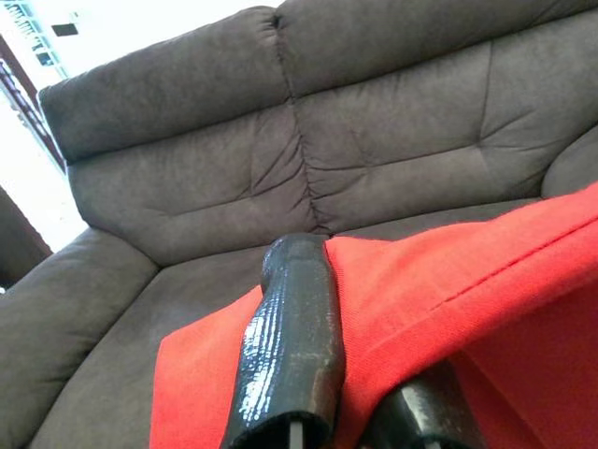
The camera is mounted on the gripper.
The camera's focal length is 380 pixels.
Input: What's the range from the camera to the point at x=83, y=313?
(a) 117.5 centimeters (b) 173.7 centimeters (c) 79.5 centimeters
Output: (c)
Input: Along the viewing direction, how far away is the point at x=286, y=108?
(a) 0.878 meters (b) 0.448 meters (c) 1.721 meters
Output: (a)
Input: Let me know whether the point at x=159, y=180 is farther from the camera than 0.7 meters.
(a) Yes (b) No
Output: (a)
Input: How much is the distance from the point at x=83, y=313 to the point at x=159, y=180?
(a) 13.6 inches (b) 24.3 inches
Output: (a)
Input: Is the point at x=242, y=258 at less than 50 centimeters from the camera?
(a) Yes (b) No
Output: (b)
